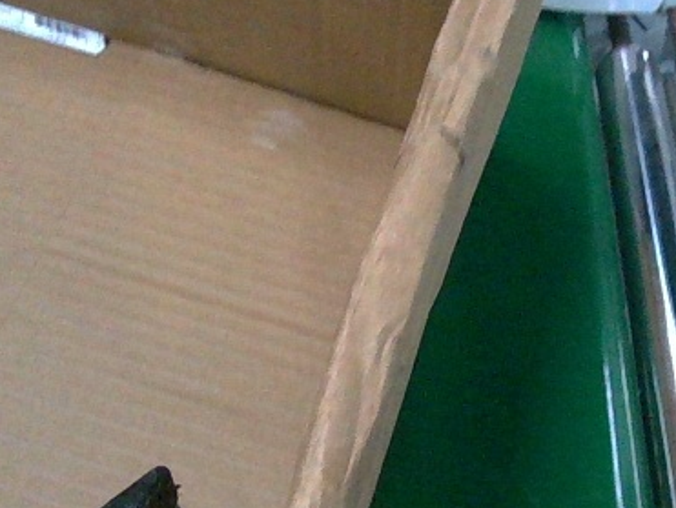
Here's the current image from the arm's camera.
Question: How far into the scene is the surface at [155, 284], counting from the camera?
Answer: ~12.0 inches

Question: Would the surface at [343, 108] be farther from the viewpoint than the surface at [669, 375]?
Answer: yes

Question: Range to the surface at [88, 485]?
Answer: ~10.4 inches

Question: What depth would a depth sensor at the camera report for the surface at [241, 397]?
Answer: ~11.1 inches

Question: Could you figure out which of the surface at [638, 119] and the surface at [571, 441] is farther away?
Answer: the surface at [638, 119]

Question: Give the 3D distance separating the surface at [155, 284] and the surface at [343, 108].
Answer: ~4.6 inches

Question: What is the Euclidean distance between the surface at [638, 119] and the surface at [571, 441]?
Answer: ~6.9 inches

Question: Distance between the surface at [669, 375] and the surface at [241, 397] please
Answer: ~7.1 inches

